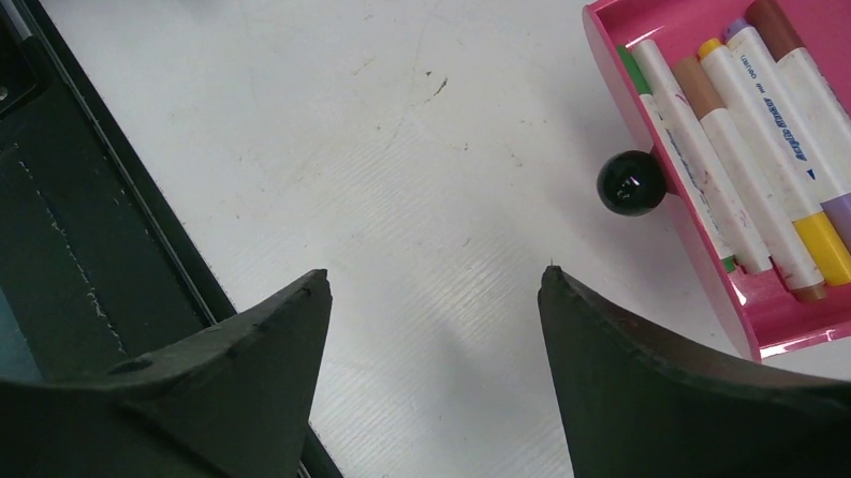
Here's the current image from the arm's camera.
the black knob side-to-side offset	3.4 inches right
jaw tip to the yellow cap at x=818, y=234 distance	6.6 inches
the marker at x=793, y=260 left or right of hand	right
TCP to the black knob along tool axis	2.6 inches
